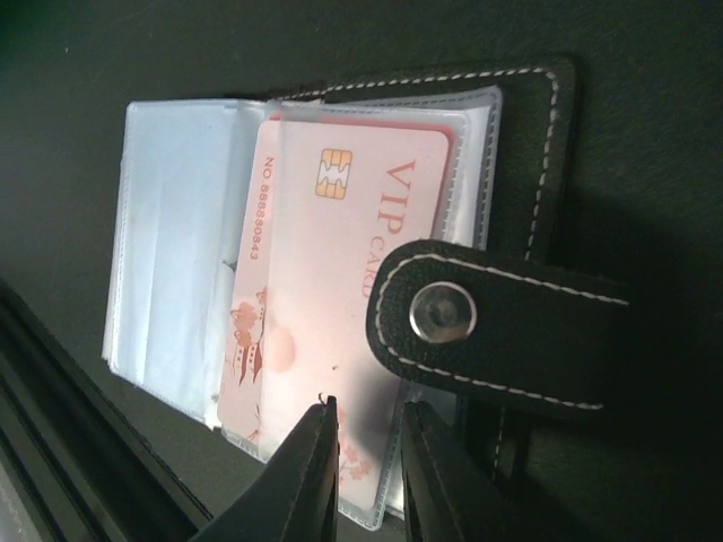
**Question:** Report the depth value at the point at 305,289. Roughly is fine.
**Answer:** 103 mm

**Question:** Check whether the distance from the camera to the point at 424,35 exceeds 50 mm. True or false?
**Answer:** True

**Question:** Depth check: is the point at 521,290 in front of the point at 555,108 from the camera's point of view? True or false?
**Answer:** True

